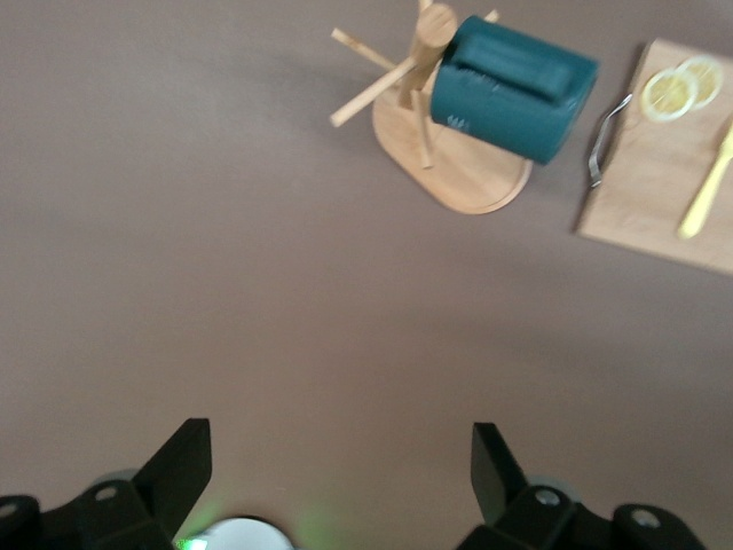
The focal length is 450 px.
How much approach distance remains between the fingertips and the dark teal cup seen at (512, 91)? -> 15.0 cm
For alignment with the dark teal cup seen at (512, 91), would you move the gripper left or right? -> Right
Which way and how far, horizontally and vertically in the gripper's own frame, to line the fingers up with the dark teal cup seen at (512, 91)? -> Right by 10.6 cm; up by 17.7 cm
